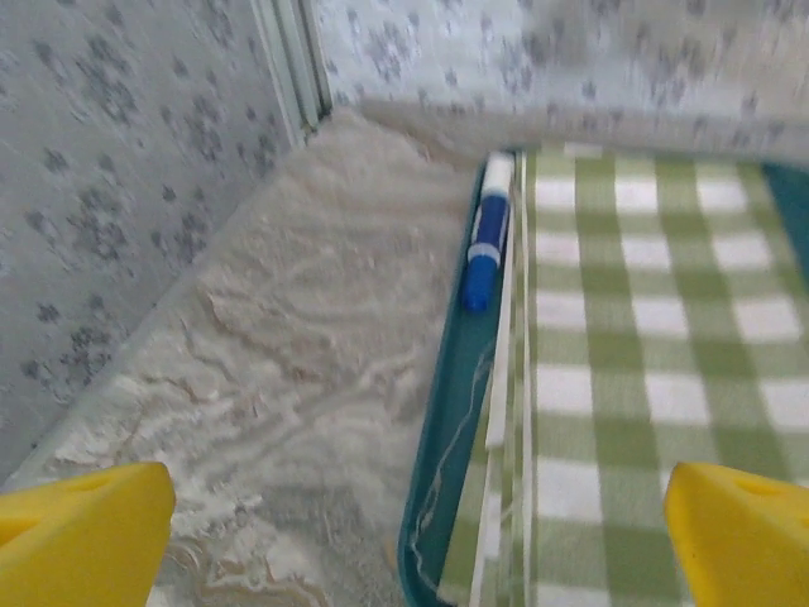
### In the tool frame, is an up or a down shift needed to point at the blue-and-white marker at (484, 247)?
down

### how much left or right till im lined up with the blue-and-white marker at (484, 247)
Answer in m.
0.039 m right

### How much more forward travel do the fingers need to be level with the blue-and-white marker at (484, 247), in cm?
20.2 cm

